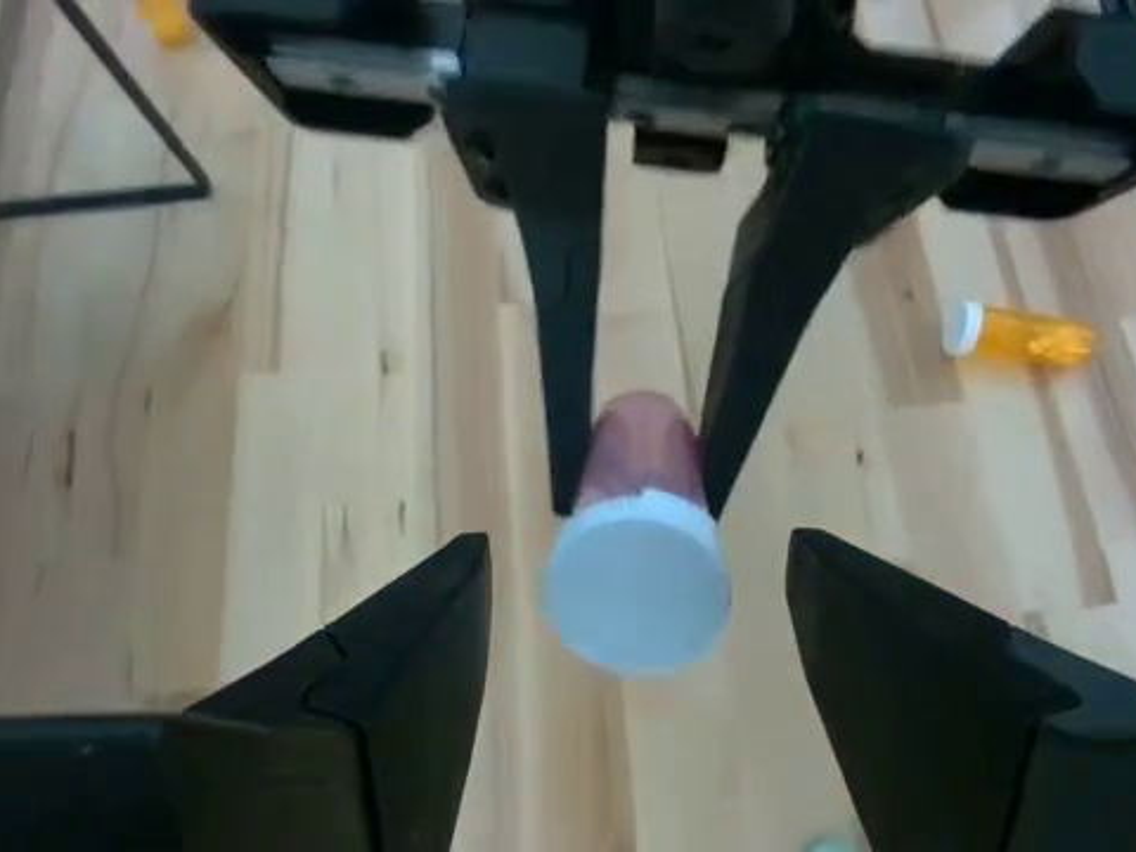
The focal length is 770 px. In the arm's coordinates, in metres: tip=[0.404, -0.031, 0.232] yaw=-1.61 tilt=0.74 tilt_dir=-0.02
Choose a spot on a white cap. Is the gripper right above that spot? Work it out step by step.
White cap: pixel (635, 581)
Spot straight below the gripper: (639, 567)
Offset right in the picture ≈ -0.002 m
Offset up in the picture ≈ -0.003 m
Picture right, in the arm's axes = (cos(yaw), sin(yaw)) = (cos(-1.61), sin(-1.61)) = (-0.039, -0.999)
Picture up, in the arm's axes = (-sin(yaw), cos(yaw)) = (0.999, -0.039)
Move = offset right × picture right + offset up × picture up = -0.002 × (-0.039, -0.999) + (-0.003) × (0.999, -0.039) = (-0.003, 0.002) m
Goal = tip + move = (0.404, -0.031) + (-0.003, 0.002) = (0.401, -0.029) m
Length of the move = √((-0.003)² + 0.002²) = 0.004 m
Lined up (within 0.02 m)? 0.004 < 0.02, so yes
